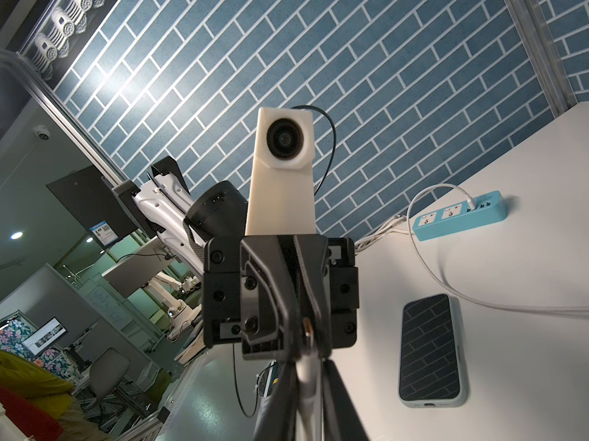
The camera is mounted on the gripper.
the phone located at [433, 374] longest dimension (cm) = 14.2
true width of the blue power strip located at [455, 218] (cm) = 5.0
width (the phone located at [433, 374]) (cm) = 7.1
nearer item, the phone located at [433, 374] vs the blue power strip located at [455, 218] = phone
